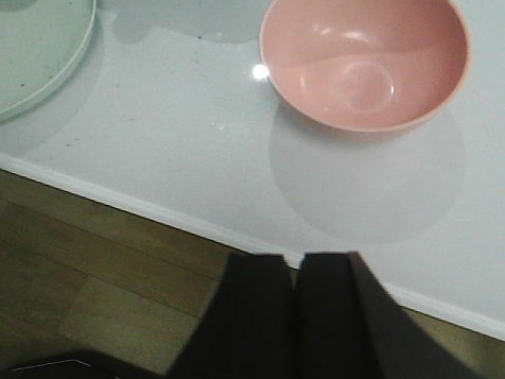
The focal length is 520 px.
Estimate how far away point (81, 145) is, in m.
0.37
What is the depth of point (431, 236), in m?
0.34
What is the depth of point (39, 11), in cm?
41.5
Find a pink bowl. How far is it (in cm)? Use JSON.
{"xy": [364, 46], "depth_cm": 39.5}
